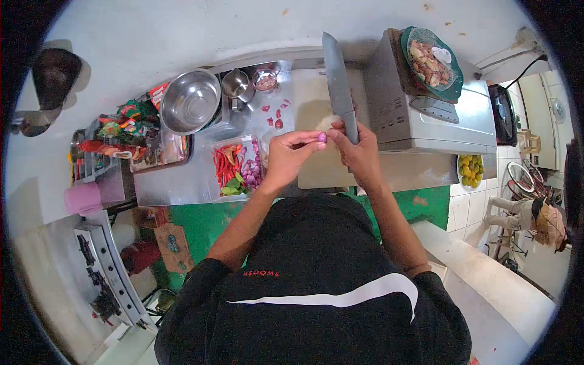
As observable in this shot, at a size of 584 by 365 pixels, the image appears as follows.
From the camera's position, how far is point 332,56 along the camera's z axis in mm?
279

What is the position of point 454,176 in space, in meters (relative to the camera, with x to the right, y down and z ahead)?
(0.752, -0.045, 0.627)

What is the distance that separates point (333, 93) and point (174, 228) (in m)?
1.740

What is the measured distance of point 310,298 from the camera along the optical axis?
0.641 feet

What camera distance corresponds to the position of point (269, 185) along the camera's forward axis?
355 millimetres

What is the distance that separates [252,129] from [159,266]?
6.997 ft

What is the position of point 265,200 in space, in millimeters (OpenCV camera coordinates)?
(-52, 29, 365)

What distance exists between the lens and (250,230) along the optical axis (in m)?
0.379

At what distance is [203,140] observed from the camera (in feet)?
2.119

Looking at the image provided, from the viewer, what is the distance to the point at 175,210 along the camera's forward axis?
1.388m

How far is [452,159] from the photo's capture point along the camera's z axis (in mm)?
597

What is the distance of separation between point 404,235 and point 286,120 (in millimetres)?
521

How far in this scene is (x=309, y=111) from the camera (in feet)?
2.131

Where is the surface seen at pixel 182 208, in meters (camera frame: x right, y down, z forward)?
(-0.927, 0.186, 1.395)

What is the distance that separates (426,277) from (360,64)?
676mm

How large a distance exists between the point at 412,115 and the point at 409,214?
1.311 meters

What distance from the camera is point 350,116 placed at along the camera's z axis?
32.1 centimetres

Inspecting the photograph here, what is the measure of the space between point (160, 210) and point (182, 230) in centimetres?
27.3
